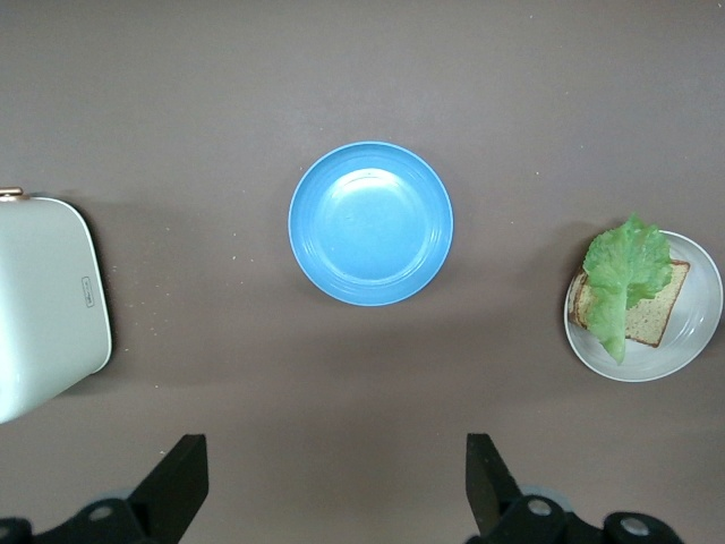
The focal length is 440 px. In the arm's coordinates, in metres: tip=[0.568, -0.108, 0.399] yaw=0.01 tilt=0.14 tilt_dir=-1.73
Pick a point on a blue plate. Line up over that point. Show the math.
Blue plate: pixel (370, 214)
Spot straight below the gripper: (365, 254)
Error right in the image ~ 0.007 m
Error up in the image ~ 0.049 m
Image right, in the arm's axes = (cos(yaw), sin(yaw)) = (cos(0.01), sin(0.01)) = (1.000, 0.010)
Image up, in the arm's axes = (-sin(yaw), cos(yaw)) = (-0.010, 1.000)
Move = error right * image right + error up * image up = 0.007 * (1.000, 0.010) + 0.049 * (-0.010, 1.000) = (0.007, 0.049) m
New position = tip + move = (0.568, -0.108) + (0.007, 0.049) = (0.575, -0.059) m
Length of the move = sqrt(0.007**2 + 0.049**2) = 0.049 m
Already lined up (within 0.02 m)? 0.049 >= 0.02, so no
